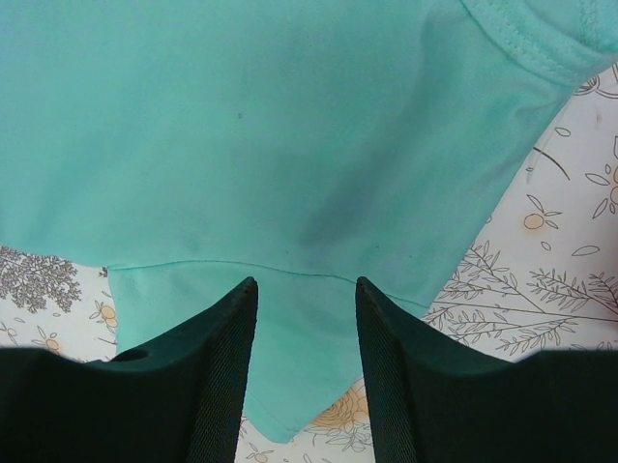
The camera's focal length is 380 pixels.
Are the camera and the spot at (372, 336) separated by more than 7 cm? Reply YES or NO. YES
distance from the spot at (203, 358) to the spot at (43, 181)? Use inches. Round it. 8 in
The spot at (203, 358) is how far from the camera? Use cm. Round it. 7 cm
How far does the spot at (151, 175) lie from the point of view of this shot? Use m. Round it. 0.20 m
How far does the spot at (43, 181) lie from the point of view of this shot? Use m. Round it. 0.22 m
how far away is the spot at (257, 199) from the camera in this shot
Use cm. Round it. 20 cm
